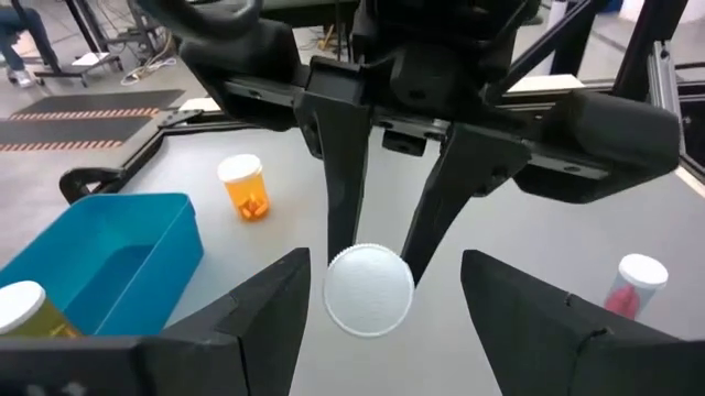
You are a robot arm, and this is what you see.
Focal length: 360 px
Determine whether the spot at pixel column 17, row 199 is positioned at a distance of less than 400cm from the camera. yes
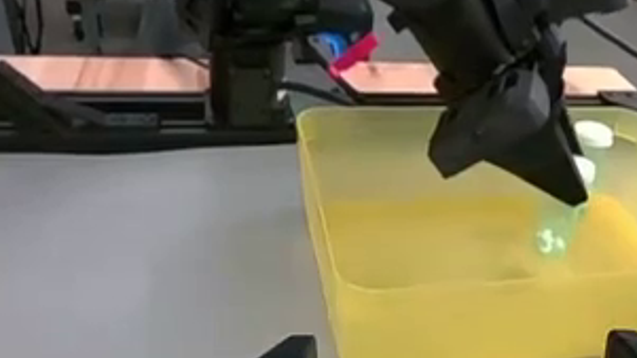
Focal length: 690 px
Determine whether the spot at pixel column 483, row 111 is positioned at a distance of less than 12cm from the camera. no
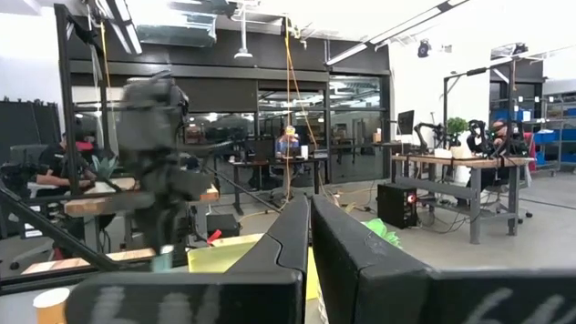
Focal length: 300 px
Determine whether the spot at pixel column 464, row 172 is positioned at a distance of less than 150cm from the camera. no
